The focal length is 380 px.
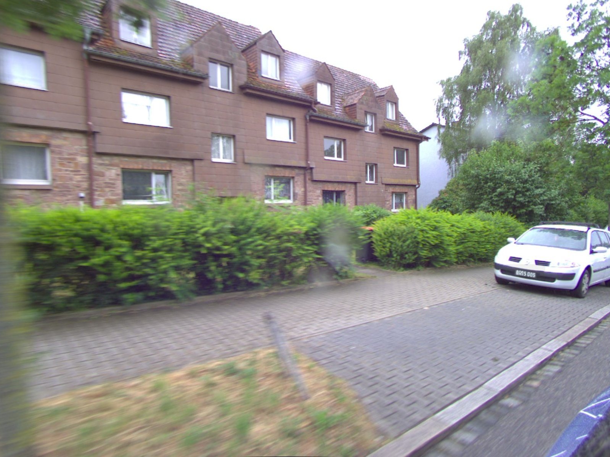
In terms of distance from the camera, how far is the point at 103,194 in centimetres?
1205

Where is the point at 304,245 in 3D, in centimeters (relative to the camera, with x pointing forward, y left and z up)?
(746, 2, -32)

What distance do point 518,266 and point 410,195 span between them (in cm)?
1623

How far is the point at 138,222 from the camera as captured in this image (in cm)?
524

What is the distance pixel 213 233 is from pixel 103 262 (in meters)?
1.64

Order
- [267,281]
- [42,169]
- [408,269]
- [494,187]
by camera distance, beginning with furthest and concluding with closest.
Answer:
[494,187], [42,169], [408,269], [267,281]

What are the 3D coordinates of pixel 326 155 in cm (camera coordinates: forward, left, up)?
(1919, -108, 355)

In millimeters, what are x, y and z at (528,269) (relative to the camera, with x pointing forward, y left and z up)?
(8268, -4739, -846)

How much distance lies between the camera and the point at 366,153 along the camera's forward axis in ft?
69.0

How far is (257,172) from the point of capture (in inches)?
637

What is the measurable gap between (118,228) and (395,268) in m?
7.30

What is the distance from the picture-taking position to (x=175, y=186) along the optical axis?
1369 centimetres

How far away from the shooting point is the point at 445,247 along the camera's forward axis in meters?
10.8

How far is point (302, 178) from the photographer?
1796 cm

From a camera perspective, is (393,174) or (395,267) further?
(393,174)

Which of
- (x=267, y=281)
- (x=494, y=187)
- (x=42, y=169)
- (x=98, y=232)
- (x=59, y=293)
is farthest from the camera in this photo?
(x=494, y=187)

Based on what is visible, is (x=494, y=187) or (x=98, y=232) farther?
(x=494, y=187)

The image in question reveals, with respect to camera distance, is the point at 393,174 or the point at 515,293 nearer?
the point at 515,293

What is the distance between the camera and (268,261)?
725 centimetres

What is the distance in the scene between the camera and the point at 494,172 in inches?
712

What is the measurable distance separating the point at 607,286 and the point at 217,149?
12.9m

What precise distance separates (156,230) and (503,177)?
17.1 m

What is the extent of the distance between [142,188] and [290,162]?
659 cm
